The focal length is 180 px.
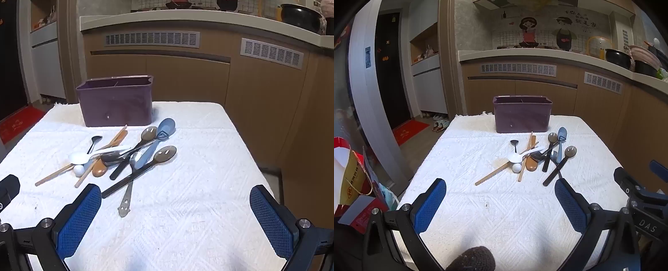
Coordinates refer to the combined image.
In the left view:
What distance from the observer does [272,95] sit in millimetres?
699

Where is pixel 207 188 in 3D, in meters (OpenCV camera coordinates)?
(0.065, 0.087, 0.273)

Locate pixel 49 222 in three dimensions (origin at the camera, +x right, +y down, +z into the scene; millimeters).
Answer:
(-58, 43, 64)

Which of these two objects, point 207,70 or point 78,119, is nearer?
point 78,119

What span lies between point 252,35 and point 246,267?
0.79m

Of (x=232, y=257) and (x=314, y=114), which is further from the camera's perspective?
(x=314, y=114)

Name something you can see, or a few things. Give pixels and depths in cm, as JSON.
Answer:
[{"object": "white spoon", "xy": [81, 158], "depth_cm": 30.2}, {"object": "dark purple utensil holder", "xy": [117, 104], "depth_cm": 39.9}, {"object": "blue-grey spoon", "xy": [163, 134], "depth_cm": 38.7}, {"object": "white cloth", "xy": [188, 225], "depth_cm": 21.8}, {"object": "metal spoon", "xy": [128, 188], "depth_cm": 27.3}]

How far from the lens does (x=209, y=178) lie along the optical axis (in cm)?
29.3

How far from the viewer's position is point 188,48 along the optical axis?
2.501 ft

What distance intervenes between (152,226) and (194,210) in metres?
0.07

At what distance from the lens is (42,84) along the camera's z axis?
5.691 ft

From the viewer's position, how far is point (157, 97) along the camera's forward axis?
98.1 cm

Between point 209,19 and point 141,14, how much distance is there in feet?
1.14

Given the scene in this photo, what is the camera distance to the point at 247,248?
179 mm

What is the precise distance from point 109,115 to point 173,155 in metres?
0.20

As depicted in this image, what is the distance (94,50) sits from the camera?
98.9 centimetres

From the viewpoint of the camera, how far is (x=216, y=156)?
339mm

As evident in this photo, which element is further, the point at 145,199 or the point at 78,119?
the point at 78,119
